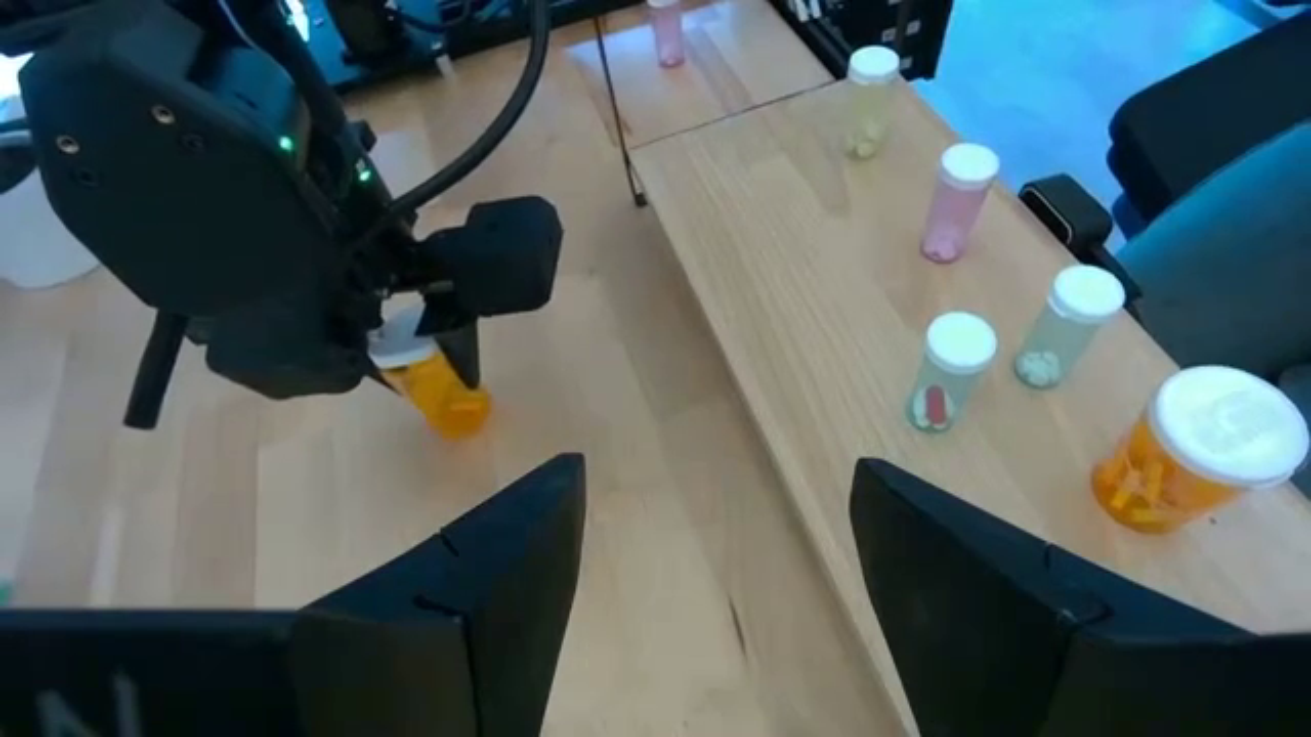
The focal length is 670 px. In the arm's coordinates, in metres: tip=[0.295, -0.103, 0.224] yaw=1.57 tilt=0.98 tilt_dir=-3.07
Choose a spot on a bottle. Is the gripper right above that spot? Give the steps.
Bottle: at (441, 389)
Where the gripper would land: (744, 721)
Gap right in the picture ≈ -0.149 m
Gap up in the picture ≈ 0.154 m
Picture right, in the arm's axes = (cos(yaw), sin(yaw)) = (cos(1.57), sin(1.57)) = (0.001, 1.000)
Picture up, in the arm's axes = (-sin(yaw), cos(yaw)) = (-1.000, 0.001)
Move = gap right × picture right + gap up × picture up = -0.149 × (0.001, 1.000) + 0.154 × (-1.000, 0.001) = (-0.154, -0.149) m
New position = tip + move = (0.295, -0.103) + (-0.154, -0.149) = (0.141, -0.252) m
Distance to move = √((-0.154)² + (-0.149)²) = 0.214 m
Lined up (within 0.02 m)? 0.214 ≥ 0.02, so no
